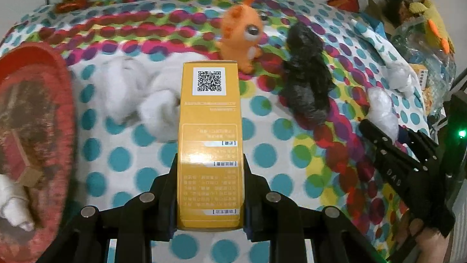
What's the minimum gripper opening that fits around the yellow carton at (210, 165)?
Somewhere near 3.0 cm.

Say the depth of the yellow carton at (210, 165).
I'd estimate 8.8 cm.

